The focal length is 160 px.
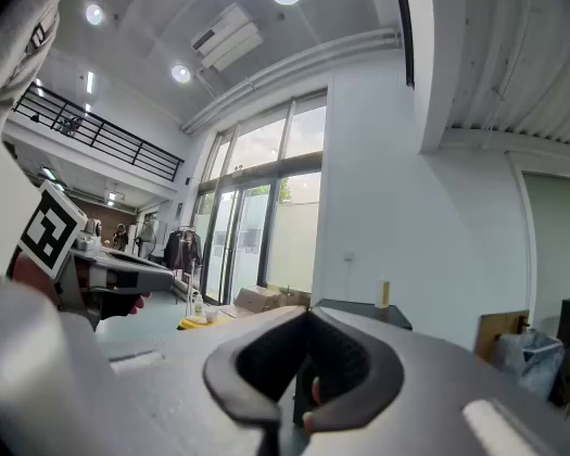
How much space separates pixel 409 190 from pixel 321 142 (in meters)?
1.629

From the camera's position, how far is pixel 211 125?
4.299 metres

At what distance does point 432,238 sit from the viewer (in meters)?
1.151

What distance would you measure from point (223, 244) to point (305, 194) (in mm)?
1880

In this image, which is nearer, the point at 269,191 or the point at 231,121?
the point at 269,191

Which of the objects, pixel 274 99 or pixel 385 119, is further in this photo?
pixel 274 99

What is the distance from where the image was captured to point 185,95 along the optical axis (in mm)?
3875

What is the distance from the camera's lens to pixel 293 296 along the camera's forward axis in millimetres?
2316

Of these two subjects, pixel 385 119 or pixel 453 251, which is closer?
pixel 453 251

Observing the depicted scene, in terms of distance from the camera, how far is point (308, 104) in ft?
9.495

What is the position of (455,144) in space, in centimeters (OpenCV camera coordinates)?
(178.0, -91.4, 108.4)

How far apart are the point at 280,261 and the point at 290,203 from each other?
0.882m

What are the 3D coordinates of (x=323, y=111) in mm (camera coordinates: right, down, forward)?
(645, -2182, 2626)

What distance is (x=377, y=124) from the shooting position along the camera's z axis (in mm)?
1670

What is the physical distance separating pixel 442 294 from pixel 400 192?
1.072m

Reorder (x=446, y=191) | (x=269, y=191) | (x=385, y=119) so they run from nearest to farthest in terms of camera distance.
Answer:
(x=446, y=191), (x=385, y=119), (x=269, y=191)

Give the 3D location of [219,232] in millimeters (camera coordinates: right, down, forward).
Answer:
(-1328, 98, 3307)

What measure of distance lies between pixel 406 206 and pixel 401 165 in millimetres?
482

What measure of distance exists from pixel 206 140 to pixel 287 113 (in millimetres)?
2571

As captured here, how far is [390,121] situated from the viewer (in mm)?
1581

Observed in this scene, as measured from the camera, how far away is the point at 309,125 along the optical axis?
269.6 centimetres

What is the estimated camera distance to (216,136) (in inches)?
175.74

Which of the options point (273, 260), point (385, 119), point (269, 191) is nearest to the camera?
point (385, 119)
